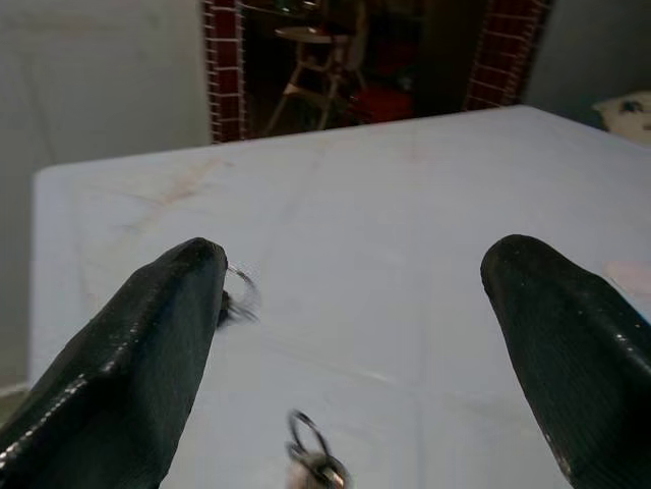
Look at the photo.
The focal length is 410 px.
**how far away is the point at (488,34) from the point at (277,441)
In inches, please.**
52.3 inches

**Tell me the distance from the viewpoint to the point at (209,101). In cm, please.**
81.1 centimeters

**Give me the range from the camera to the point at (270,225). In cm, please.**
34.0 centimeters

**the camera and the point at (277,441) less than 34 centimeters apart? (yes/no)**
yes

